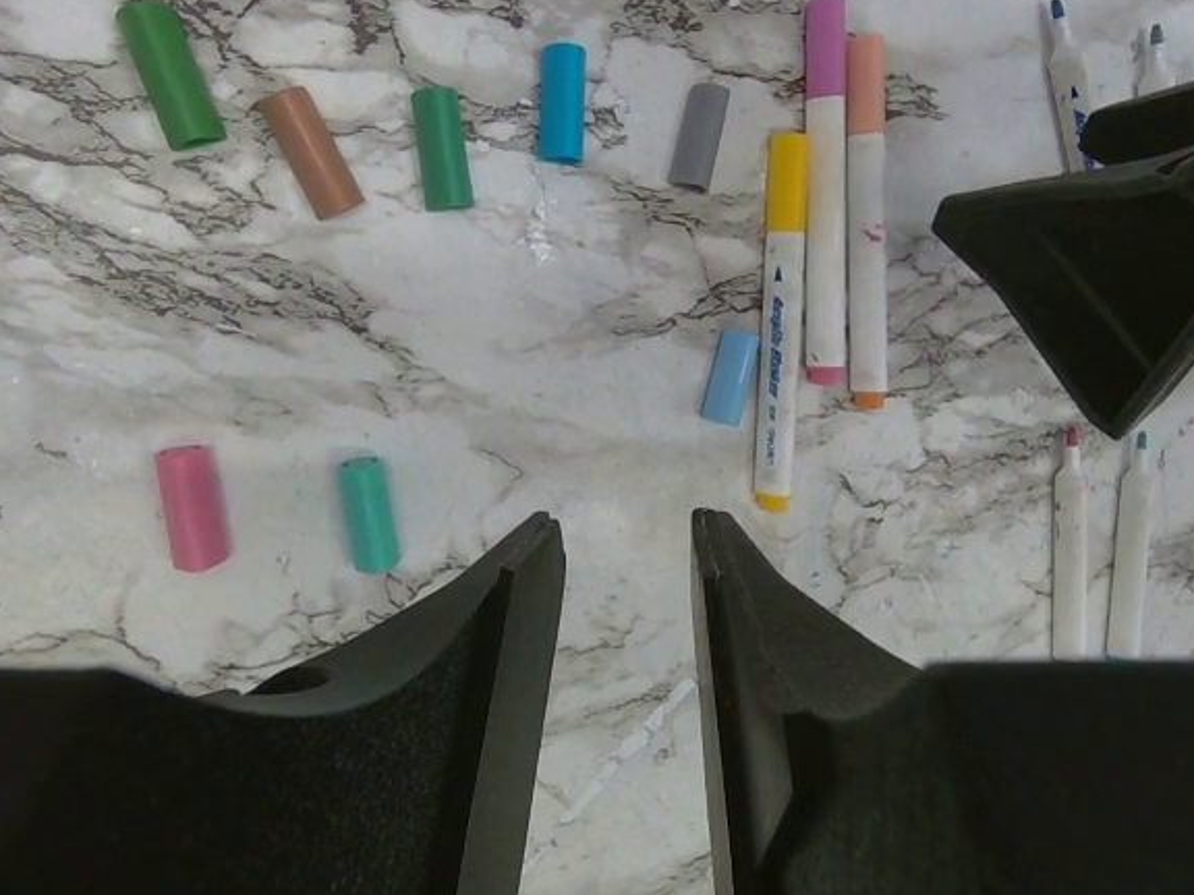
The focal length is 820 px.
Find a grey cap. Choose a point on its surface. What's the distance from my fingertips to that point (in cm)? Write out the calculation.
Where the fingertips would meet: pixel (625, 528), depth ≈ 14.9 cm
Grey cap: pixel (705, 104), depth ≈ 24.1 cm
Forward = object depth - fingertip depth = 24.1 - 14.9 = 9.2 cm
Right of the fingertips ≈ 1.9 cm
Down from the fingertips ≈ -11.4 cm
Distance = sqrt(forward^2 + right^2 + down^2) = sqrt(9.2^2 + 1.9^2 + (-11.4)^2) = 14.8 cm
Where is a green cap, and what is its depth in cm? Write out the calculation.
Pixel: (442, 156)
Edge pixels: (433, 88), (450, 209)
Size in pixels = sqrt((450 - 433)^2 + (209 - 88)^2) = 122 px
Real size ≈ 3.0 cm
Depth = focal length * real size / size in pixels = 820 * 3.0 / 122 = 20.2 cm
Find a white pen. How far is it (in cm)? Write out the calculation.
Pixel: (867, 96)
Edge pixels: (864, 36), (869, 409)
Size in pixels = sqrt((869 - 864)^2 + (409 - 36)^2) = 373 px
Real size ≈ 12.2 cm
Depth = focal length * real size / size in pixels = 820 * 12.2 / 373 = 26.8 cm
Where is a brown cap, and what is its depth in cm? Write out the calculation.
Pixel: (305, 137)
Edge pixels: (288, 163), (332, 140)
Size in pixels = sqrt((332 - 288)^2 + (163 - 140)^2) = 50 px
Real size ≈ 1.2 cm
Depth = focal length * real size / size in pixels = 820 * 1.2 / 50 = 19.7 cm
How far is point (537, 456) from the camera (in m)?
0.245
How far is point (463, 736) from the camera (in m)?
0.074
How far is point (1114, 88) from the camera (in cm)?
31.9
